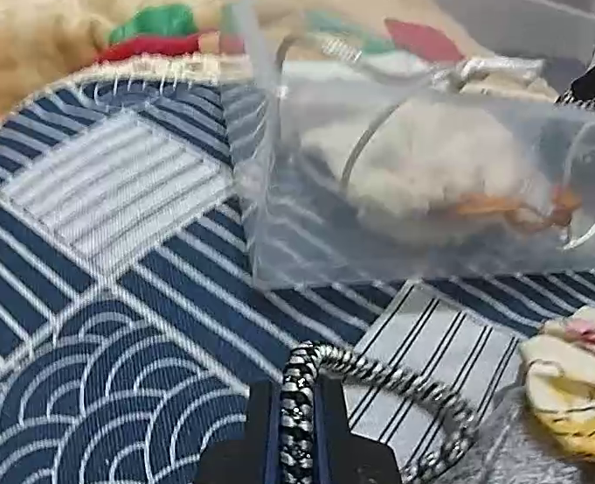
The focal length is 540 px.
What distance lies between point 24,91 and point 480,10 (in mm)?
433

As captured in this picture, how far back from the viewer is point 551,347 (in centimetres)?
13.3

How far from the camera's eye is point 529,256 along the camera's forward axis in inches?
7.29

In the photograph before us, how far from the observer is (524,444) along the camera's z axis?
0.117 metres

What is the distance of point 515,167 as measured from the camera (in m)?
0.151

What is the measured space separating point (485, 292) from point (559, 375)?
0.063 meters

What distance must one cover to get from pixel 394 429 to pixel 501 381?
1.65 inches

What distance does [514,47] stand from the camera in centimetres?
29.7

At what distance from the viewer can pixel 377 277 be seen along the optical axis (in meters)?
0.176

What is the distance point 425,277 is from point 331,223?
0.155 feet

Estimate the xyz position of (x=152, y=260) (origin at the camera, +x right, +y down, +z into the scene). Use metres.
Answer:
(-0.046, 0.006, 0.168)

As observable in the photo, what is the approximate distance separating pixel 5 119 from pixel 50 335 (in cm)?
14.7

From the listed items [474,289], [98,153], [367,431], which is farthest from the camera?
[98,153]

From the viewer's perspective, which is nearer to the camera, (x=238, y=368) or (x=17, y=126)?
(x=238, y=368)

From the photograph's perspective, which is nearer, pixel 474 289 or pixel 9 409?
pixel 9 409

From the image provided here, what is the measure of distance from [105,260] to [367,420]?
95mm

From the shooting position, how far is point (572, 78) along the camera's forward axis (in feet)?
1.031

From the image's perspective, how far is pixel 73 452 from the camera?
0.118 metres

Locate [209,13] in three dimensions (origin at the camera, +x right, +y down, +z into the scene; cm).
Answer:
(-9.0, -23.3, 50.9)

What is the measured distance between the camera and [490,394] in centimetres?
15.3

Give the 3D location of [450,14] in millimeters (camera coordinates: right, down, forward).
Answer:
(85, -128, 275)

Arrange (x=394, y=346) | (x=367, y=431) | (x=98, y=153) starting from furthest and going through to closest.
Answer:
(x=98, y=153) > (x=394, y=346) > (x=367, y=431)

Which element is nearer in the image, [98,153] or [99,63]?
[98,153]
